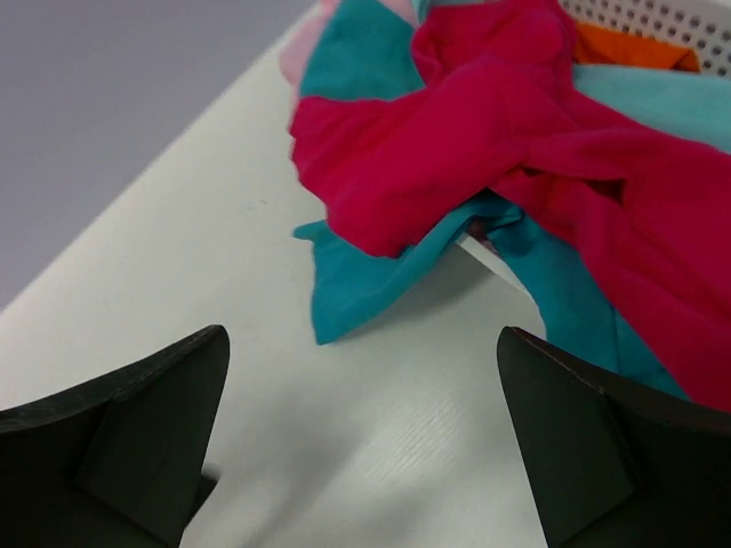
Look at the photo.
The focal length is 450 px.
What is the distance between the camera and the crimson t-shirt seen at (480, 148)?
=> approximately 26 cm
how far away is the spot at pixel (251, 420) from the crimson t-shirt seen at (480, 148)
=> approximately 31 cm
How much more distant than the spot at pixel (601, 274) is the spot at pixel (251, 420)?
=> approximately 20 cm
